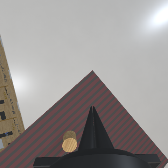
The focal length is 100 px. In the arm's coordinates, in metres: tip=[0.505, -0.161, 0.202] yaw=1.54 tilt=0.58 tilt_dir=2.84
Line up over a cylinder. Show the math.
Cylinder: pixel (69, 141)
Spot straight below the gripper: (80, 94)
Offset right in the picture: about -0.032 m
Offset up in the picture: about -0.106 m
Picture right, in the arm's axes = (cos(yaw), sin(yaw)) = (cos(1.54), sin(1.54)) = (0.031, 1.000)
Picture up, in the arm's axes = (-sin(yaw), cos(yaw)) = (-1.000, 0.031)
Move = offset right * picture right + offset up * picture up = -0.032 * (0.031, 1.000) + (-0.106) * (-1.000, 0.031) = (0.105, -0.035) m
New position = tip + move = (0.505, -0.161) + (0.105, -0.035) = (0.610, -0.196) m
Length of the move = sqrt(0.105^2 + (-0.035)^2) = 0.111 m
Lined up before moving (within 0.02 m)? 0.111 >= 0.02, so no
